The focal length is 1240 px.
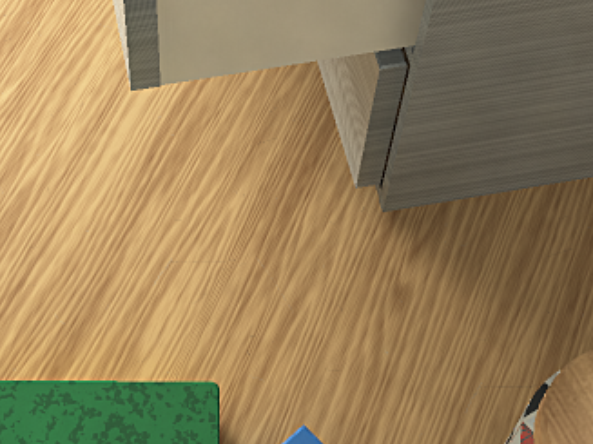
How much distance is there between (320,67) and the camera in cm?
63.1

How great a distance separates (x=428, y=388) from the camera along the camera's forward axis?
558 millimetres

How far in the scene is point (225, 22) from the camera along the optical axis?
470 mm

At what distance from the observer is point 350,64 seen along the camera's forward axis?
1.854 feet

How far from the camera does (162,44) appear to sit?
47.2cm

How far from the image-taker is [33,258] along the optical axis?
0.58 meters

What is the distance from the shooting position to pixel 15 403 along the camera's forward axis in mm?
502
